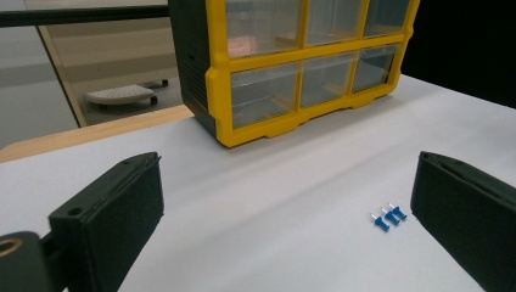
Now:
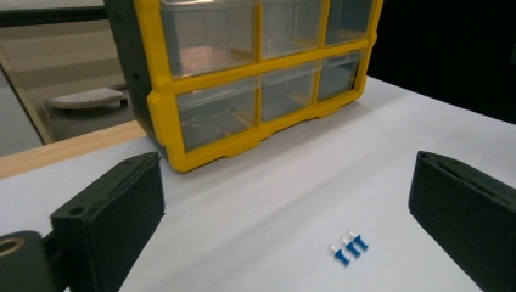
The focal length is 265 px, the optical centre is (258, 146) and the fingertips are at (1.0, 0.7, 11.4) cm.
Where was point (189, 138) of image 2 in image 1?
[236, 116]
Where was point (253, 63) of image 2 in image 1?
[298, 49]
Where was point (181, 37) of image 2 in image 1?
[231, 26]
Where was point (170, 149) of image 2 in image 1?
[221, 123]
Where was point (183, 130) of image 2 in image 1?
[232, 107]
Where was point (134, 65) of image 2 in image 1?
[192, 46]
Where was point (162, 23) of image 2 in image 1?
[225, 5]
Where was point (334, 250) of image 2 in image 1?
[374, 218]
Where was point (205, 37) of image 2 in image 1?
[251, 27]
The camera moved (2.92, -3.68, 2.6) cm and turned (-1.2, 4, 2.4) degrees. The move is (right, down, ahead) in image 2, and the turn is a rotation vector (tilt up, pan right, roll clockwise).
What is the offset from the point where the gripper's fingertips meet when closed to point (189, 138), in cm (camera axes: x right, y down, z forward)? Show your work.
Match in image 1: (236, 116)
Lens distortion: small
Corrected for the turn = (236, 116) rotated by (1.2, -4, -2.4) degrees = (216, 111)
Shift in x = 216 - 189 = 27 px
Pixels from centre = 216 - 258 = -42 px
Depth = (focal length · move right - pixels from centre · move ahead) / shift = (265 · 2.92 - (-42) · 2.6) / 27 = (773.8 - (-109.2)) / 27 = 883 / 27 = 32.7 cm
Right of the camera = (x - centre x) · depth / focal length = (189 - 258) · 32.7 / 265 = -8.5 cm
Down from the camera = (y - centre y) · depth / focal length = (138 - 146) · 32.7 / 265 = -1.0 cm
From the fingertips = (right, down, depth) - fingertips = (-8.5, -1.0, 32.7) - (1.0, 0.7, 11.4) = (-9.5, -1.7, 21.3) cm
Between the fingers? no
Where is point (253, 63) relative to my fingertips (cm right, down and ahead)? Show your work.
Match in image 1: (298, 49)
Lens distortion: small
Corrected for the turn = (298, 49) rotated by (1.2, -4, -2.4) degrees = (275, 42)
Shift in x = 275 - 253 = 22 px
Pixels from centre = 275 - 258 = 17 px
Depth = (focal length · move right - pixels from centre · move ahead) / shift = (265 · 2.92 - 17 · 2.6) / 22 = (773.8 - 44.2) / 22 = 729.6 / 22 = 33.2 cm
Right of the camera = (x - centre x) · depth / focal length = (253 - 258) · 33.2 / 265 = -0.6 cm
Down from the camera = (y - centre y) · depth / focal length = (63 - 146) · 33.2 / 265 = -10.4 cm
From the fingertips = (right, down, depth) - fingertips = (-0.6, -10.4, 33.2) - (1.0, 0.7, 11.4) = (-1.6, -11.1, 21.8) cm
Between the fingers? no
